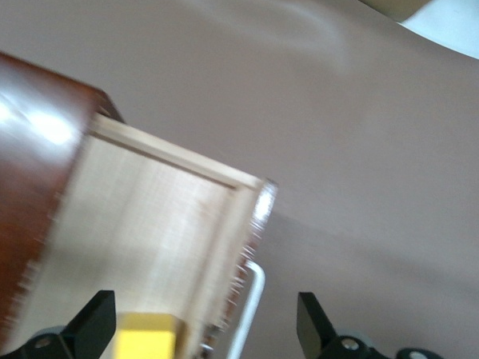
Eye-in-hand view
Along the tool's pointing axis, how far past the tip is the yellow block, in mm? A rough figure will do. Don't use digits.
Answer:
one hundred twenty-nine millimetres
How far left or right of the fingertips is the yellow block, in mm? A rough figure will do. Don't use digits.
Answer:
sixty-eight millimetres to the left
